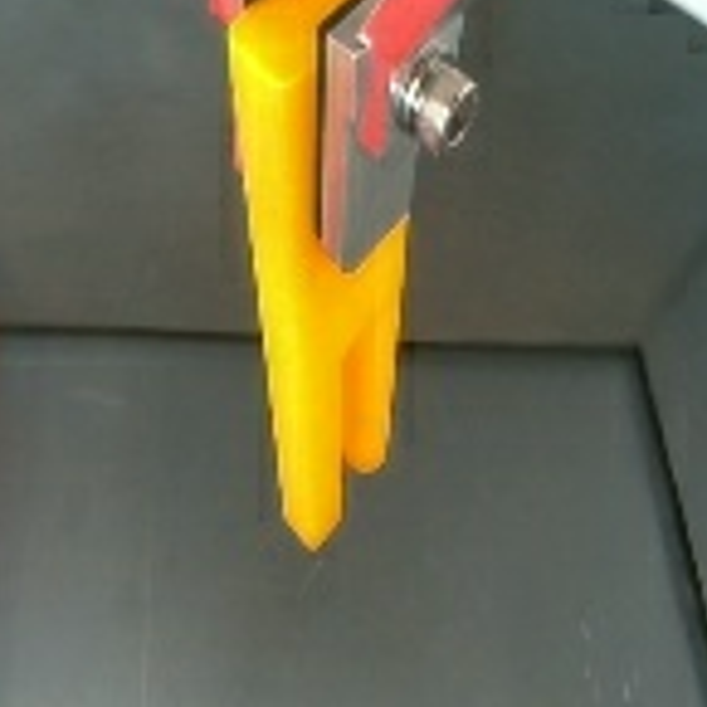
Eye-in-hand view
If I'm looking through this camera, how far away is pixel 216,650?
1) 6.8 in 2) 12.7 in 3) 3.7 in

2

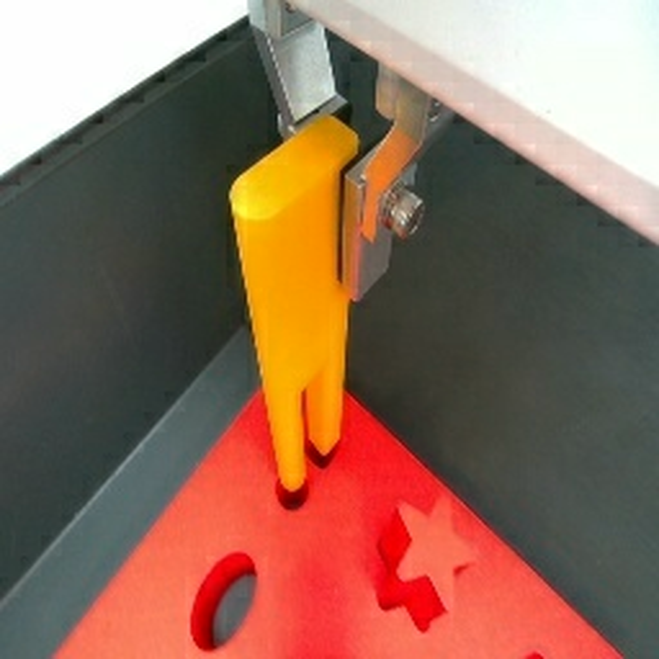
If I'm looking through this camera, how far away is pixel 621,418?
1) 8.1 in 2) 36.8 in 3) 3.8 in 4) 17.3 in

1

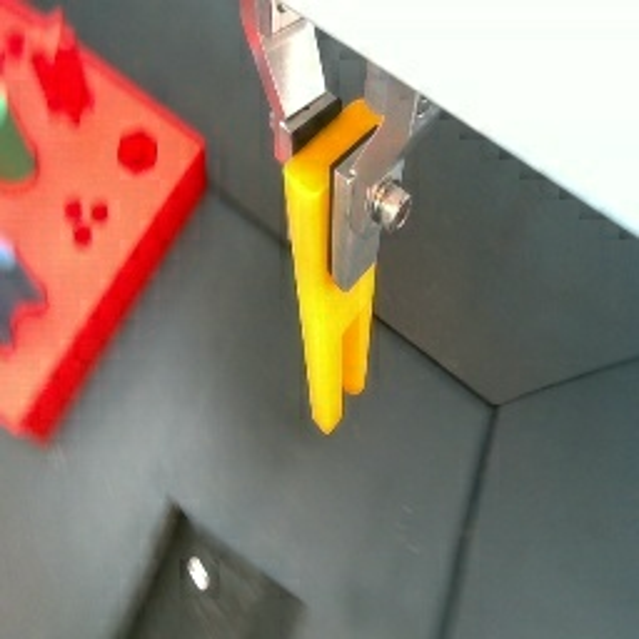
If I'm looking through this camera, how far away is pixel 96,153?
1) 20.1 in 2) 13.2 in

2

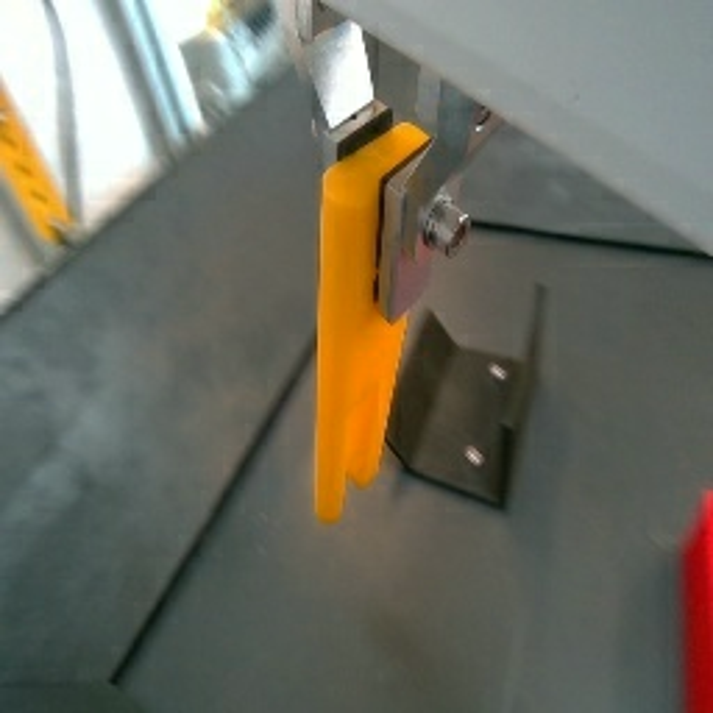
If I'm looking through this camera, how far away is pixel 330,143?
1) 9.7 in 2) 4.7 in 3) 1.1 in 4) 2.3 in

2

